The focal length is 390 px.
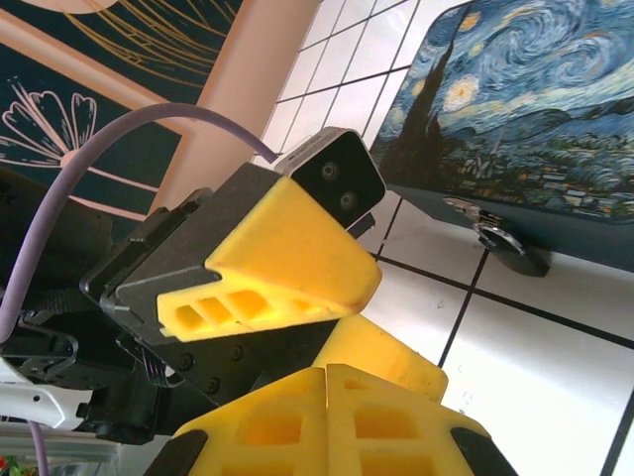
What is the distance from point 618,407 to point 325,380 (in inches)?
6.91

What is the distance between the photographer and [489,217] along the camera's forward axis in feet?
0.676

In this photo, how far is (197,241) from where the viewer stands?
10.0 cm

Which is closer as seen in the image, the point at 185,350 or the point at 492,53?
the point at 185,350

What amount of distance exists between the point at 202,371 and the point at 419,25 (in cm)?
42.3

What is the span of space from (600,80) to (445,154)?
2.90 inches

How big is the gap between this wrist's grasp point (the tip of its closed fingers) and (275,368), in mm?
76

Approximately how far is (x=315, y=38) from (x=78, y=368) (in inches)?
24.41

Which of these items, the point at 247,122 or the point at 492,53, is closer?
the point at 492,53

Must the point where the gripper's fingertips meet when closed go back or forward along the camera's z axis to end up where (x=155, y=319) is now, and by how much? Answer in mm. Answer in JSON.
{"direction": "forward", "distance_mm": 18}

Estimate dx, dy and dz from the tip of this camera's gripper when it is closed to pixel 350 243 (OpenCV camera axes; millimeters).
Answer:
(6, -34, 5)

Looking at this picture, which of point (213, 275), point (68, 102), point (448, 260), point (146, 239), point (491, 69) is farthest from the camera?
point (68, 102)

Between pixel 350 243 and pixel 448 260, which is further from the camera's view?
pixel 448 260

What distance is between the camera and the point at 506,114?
19.0 cm

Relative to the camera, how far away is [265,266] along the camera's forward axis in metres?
0.089

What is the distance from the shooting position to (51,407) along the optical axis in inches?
13.62

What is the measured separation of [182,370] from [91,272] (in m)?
0.048

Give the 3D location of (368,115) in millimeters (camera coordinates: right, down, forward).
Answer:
(58, -143, 440)

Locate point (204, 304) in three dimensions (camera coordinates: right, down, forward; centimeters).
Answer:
(-2.9, 1.6, 10.1)

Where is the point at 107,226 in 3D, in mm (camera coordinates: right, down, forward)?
(-106, -8, 197)

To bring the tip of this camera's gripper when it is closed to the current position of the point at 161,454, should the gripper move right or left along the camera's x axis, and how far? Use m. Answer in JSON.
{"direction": "left", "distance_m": 0.025}

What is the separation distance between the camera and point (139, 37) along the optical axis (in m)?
0.639

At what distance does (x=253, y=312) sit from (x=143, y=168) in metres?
0.661

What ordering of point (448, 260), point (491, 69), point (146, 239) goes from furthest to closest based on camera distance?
point (448, 260), point (491, 69), point (146, 239)

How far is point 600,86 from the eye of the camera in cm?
15.8

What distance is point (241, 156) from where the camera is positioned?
0.747 m

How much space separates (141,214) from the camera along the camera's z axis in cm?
68.9
